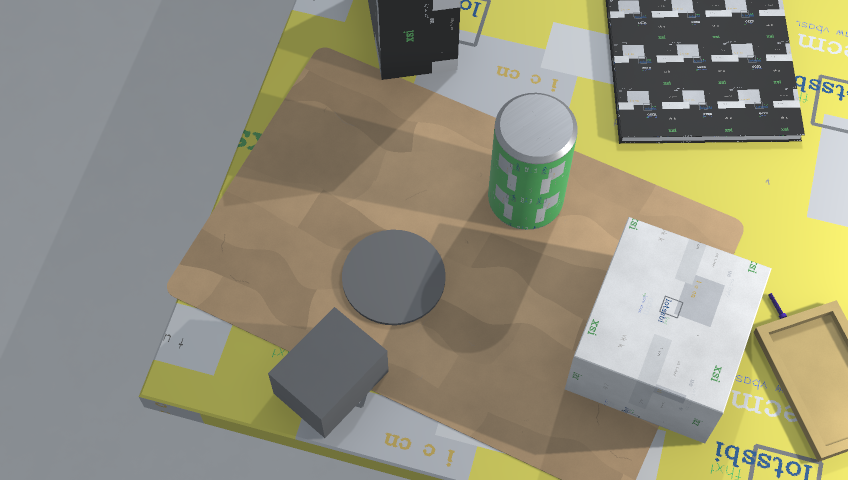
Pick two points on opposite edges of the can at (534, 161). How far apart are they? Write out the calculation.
Real size ≈ 6.4 cm
Edges: (492, 154), (570, 167)
Size in the image = √((570 - 492)² + (167 - 154)²) = 79 px
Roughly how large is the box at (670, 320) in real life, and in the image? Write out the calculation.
Real size ≈ 14.7 cm
Edges: (636, 416), (699, 243)
Size in the image = √((699 - 636)² + (416 - 243)²) = 184 px
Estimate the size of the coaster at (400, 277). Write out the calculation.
Real size ≈ 8.6 cm
Edges: (342, 277), (444, 277)
Size in the image = 444 - 342 = 102 px
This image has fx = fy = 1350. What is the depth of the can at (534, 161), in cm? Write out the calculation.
Depth = focal length × real size / size in the image = 1350 × 6.4 / 79 = 109.4 cm
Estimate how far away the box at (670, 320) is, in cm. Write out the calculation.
Depth = focal length × real size / size in the image = 1350 × 14.7 / 184 = 107.9 cm
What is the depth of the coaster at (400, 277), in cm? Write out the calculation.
Depth = focal length × real size / size in the image = 1350 × 8.6 / 102 = 113.8 cm
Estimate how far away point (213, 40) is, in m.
2.395
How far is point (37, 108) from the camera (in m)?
2.330
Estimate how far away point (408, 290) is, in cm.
113.4
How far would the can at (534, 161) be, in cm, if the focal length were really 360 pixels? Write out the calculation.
Depth = focal length × real size / size in the image = 360 × 6.4 / 79 = 29.2 cm
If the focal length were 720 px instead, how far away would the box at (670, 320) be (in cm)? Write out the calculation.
Depth = focal length × real size / size in the image = 720 × 14.7 / 184 = 57.5 cm
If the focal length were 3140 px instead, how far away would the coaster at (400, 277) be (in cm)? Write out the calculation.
Depth = focal length × real size / size in the image = 3140 × 8.6 / 102 = 264.7 cm
